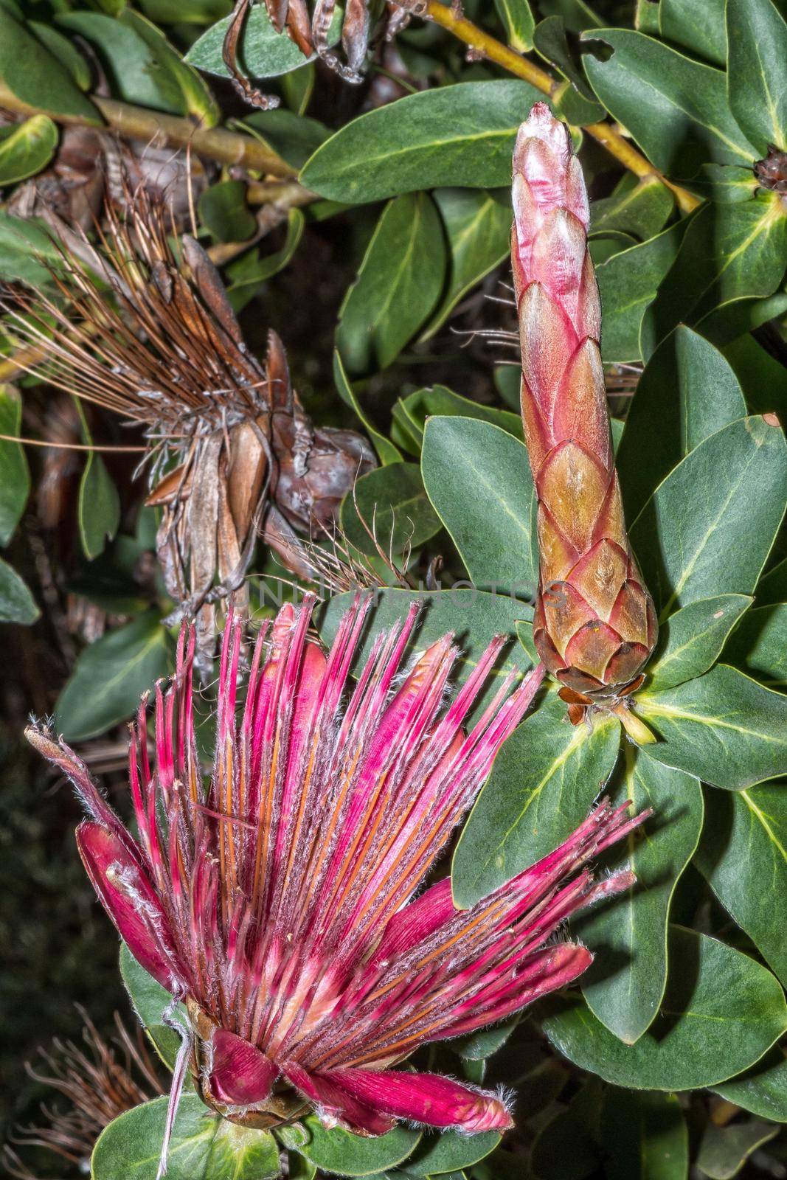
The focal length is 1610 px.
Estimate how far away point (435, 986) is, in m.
0.28
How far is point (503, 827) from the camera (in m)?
0.28
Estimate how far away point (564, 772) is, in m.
0.28
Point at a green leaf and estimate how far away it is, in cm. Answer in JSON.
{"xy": [643, 900], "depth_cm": 28.7}
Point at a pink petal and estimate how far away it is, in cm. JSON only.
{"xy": [425, 1100], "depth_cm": 27.5}
